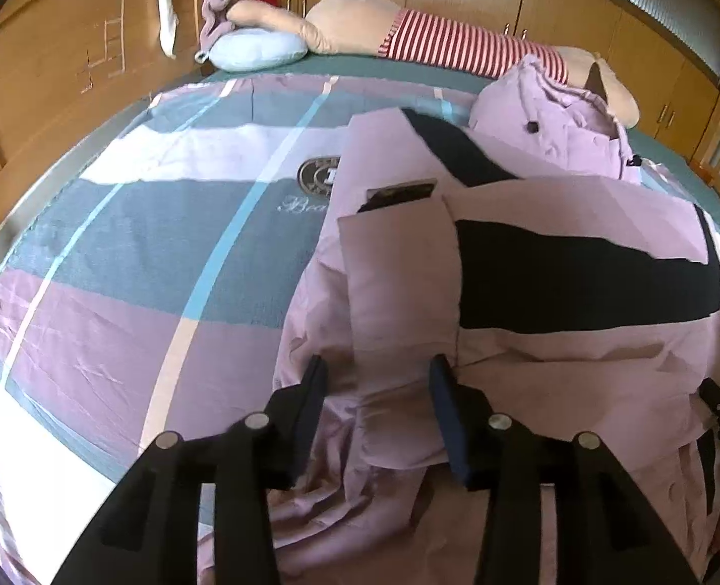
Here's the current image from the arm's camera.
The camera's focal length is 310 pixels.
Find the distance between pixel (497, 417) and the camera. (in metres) around 0.076 m
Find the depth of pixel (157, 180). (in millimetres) around 279 mm
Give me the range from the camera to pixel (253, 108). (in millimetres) around 396 mm
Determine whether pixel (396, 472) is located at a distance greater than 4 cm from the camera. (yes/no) yes
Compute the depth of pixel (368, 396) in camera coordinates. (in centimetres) around 11.8 cm
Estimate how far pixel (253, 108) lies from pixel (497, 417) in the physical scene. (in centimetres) around 49.4 cm
